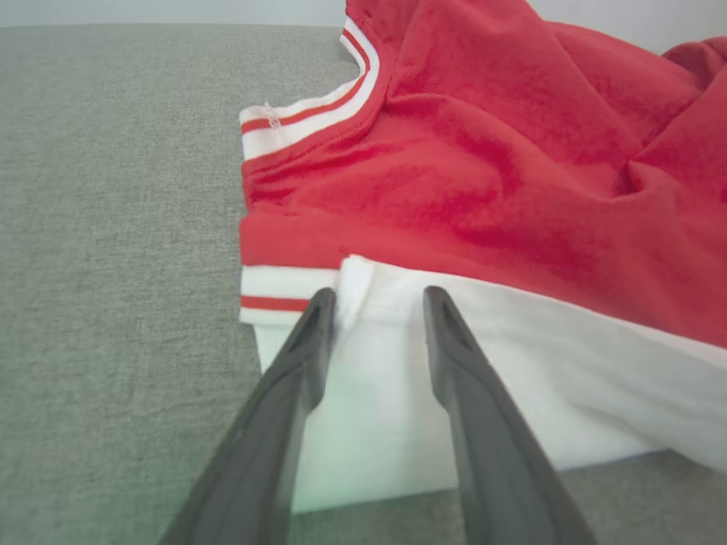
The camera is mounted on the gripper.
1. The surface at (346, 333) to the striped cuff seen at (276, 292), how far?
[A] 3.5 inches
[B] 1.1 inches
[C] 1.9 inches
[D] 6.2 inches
[B]
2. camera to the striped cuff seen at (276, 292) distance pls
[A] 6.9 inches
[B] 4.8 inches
[B]
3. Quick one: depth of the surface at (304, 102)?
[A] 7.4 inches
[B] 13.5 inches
[A]
